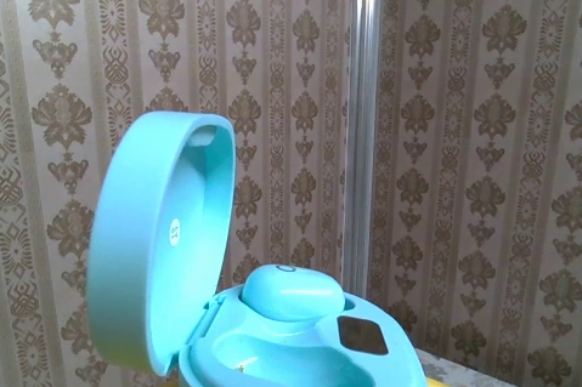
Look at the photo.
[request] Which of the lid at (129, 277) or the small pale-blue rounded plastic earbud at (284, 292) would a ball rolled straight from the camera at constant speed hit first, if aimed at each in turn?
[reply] The lid
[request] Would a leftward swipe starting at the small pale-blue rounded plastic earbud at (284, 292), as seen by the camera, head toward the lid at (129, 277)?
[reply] Yes
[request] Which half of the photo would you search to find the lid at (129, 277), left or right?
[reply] Left
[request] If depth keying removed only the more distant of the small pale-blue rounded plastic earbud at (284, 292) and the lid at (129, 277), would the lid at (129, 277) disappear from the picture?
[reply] No
